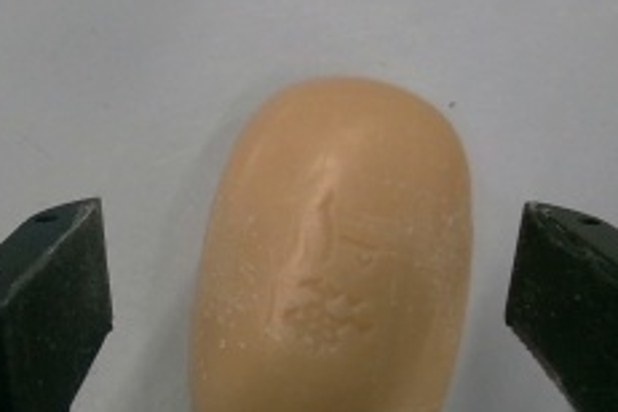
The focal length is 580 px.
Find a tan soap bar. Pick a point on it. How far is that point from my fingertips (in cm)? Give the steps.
Where the fingertips would meet: pixel (298, 226), depth ≈ 10.8 cm
Tan soap bar: pixel (333, 279), depth ≈ 12.1 cm
Ahead = object depth - fingertip depth = 12.1 - 10.8 = 1.3 cm
Right of the fingertips ≈ 0.8 cm
Down from the fingertips ≈ 1.0 cm
Total distance = sqrt(ahead^2 + right^2 + down^2) = sqrt(1.3^2 + 0.8^2 + 1.0^2) = 1.8 cm
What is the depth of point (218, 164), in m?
0.151
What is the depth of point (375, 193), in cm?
12.4
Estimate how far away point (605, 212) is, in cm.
14.9
